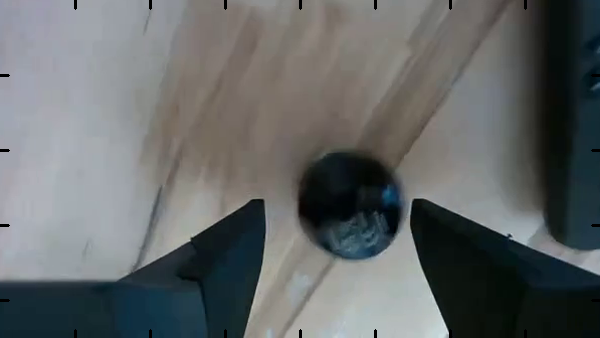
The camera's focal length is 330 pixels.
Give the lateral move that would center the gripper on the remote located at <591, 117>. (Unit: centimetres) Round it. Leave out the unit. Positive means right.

8

